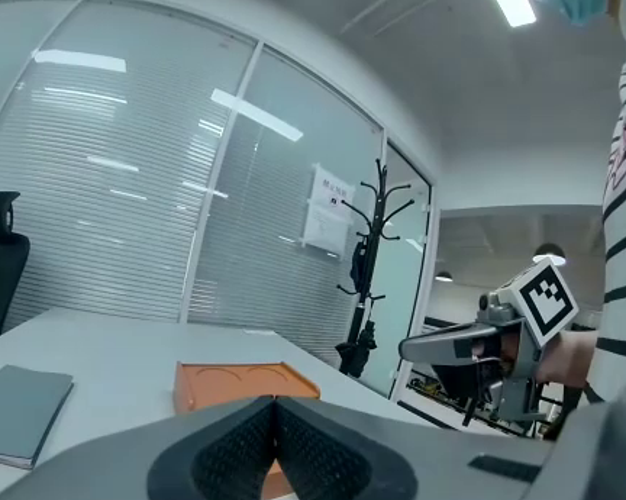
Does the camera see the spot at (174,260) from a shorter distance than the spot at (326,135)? Yep.
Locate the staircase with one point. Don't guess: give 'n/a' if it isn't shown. n/a
